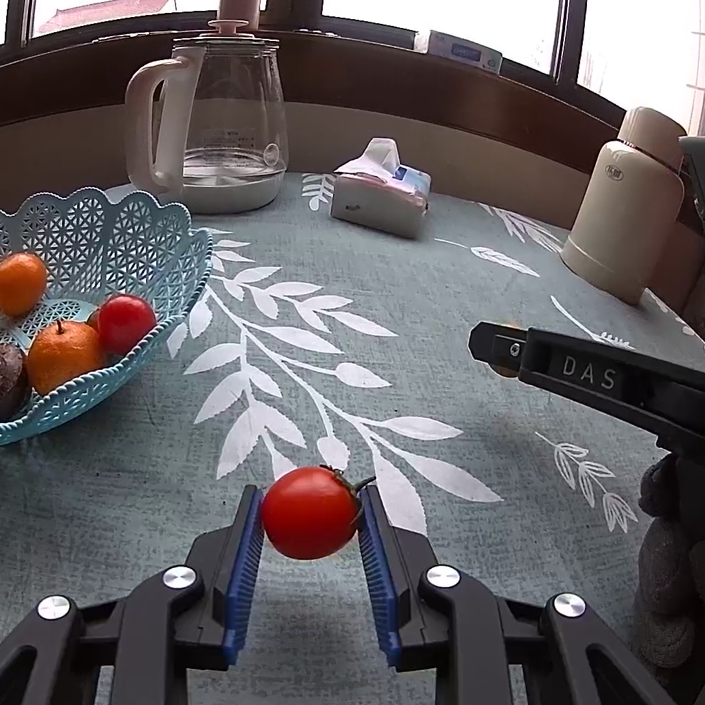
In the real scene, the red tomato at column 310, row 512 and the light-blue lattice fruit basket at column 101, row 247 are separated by 23.7 cm, point to point.
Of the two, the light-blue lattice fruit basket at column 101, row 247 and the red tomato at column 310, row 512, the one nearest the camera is the red tomato.
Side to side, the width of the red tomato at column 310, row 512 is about 2.6 cm.
